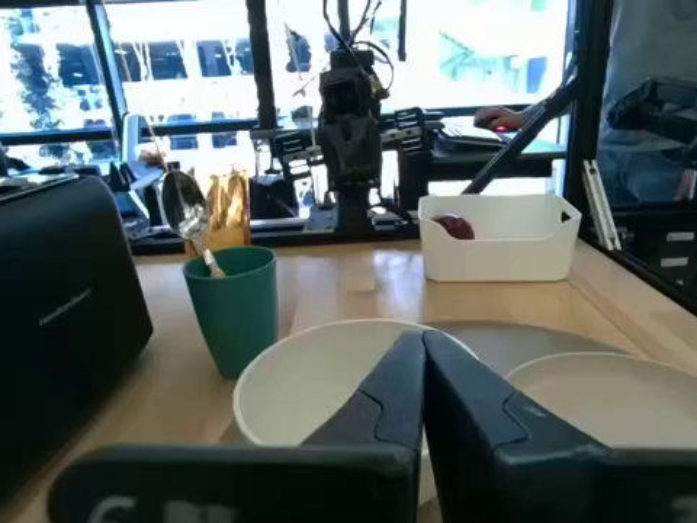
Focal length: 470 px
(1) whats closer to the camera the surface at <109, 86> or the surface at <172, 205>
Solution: surface at <172, 205>
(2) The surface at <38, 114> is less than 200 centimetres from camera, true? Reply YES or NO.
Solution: NO
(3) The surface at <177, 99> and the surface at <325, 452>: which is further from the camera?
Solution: surface at <177, 99>
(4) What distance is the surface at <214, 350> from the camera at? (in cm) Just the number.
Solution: 41.4
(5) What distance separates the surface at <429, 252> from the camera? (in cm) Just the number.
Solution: 58.0
